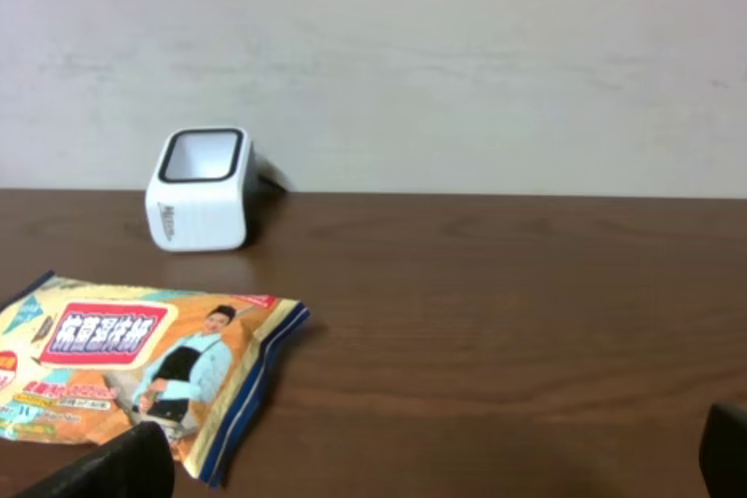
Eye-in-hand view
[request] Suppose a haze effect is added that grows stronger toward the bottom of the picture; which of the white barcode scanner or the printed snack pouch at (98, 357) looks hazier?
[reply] the printed snack pouch
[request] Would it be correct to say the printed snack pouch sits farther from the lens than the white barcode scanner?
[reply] no
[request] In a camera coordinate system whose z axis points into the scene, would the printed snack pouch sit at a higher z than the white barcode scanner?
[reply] no
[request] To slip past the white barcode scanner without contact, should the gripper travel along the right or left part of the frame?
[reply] right
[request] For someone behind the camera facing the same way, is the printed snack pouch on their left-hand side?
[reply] yes
